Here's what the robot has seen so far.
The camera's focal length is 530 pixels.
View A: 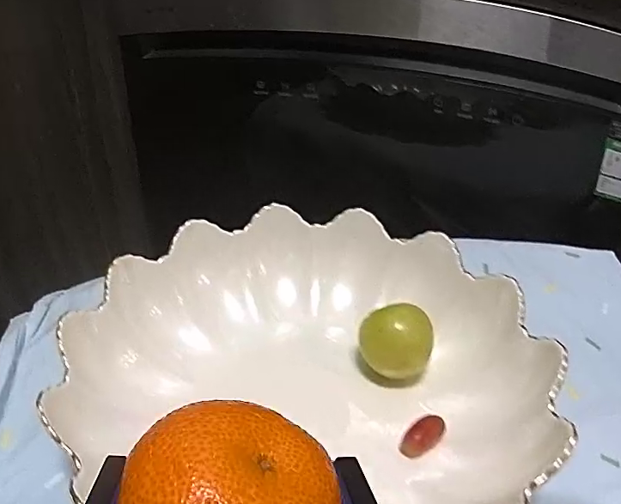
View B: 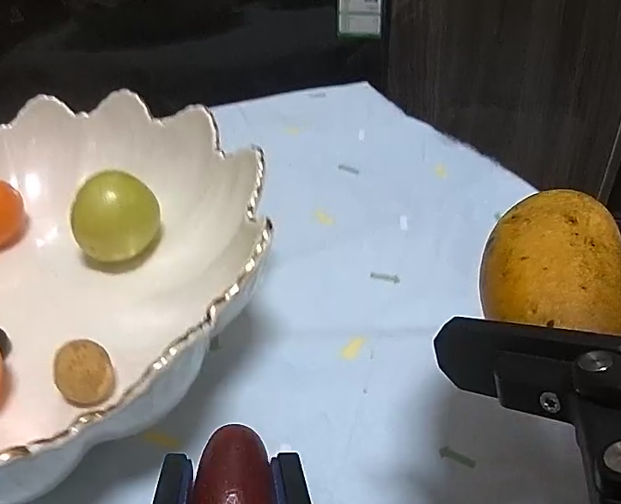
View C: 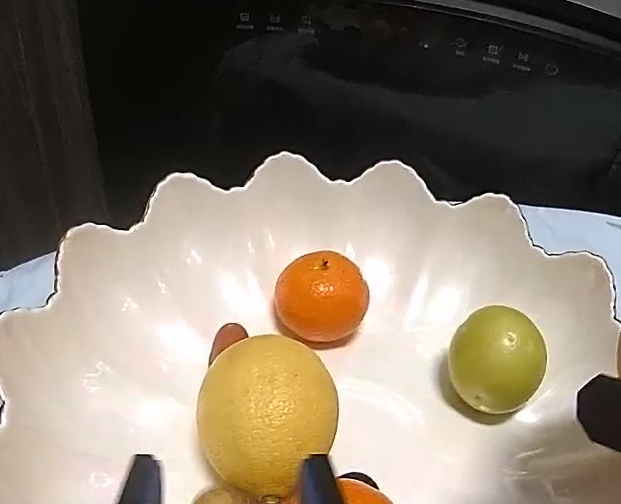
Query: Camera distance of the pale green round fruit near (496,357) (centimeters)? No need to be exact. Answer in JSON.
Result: {"estimate_cm": 21}
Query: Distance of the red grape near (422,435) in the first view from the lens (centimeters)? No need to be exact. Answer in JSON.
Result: {"estimate_cm": 28}
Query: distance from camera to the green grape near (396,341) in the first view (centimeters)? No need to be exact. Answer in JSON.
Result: {"estimate_cm": 31}
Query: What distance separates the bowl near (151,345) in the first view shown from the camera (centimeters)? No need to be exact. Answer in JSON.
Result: {"estimate_cm": 32}
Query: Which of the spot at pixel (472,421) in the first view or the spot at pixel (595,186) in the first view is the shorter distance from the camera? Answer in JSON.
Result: {"estimate": "spot at pixel (472,421) in the first view"}
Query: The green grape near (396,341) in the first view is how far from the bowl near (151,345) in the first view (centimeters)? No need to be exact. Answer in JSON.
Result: {"estimate_cm": 15}
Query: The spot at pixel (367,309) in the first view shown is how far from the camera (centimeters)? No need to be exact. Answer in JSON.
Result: {"estimate_cm": 37}
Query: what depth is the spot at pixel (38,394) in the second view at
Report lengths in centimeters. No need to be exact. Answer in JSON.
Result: {"estimate_cm": 20}
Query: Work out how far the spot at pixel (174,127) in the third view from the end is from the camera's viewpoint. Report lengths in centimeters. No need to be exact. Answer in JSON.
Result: {"estimate_cm": 60}
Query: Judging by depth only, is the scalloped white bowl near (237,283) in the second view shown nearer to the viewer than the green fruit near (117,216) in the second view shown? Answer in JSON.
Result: {"estimate": true}
